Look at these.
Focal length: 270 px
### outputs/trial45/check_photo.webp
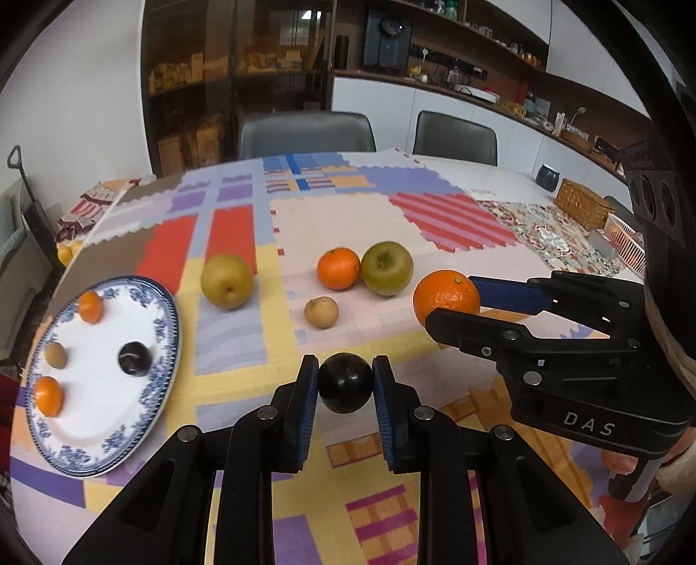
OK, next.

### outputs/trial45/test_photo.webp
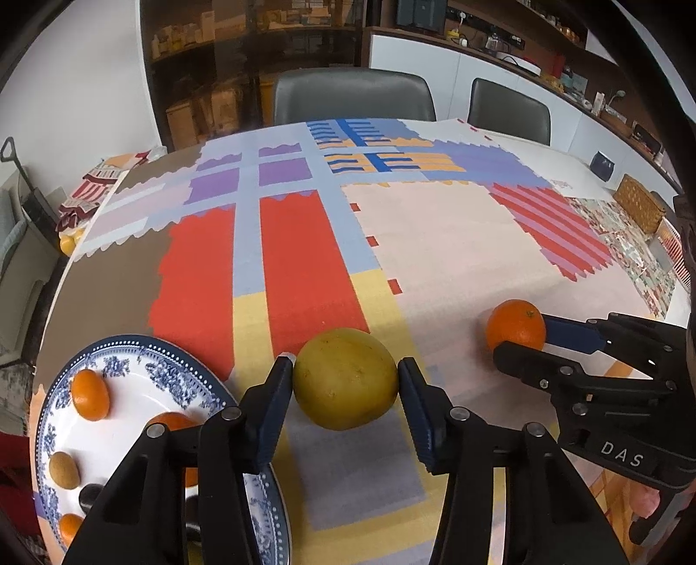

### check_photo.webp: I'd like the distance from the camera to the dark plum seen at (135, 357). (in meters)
0.154 metres

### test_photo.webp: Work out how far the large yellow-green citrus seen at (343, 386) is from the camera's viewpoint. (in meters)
0.101 metres

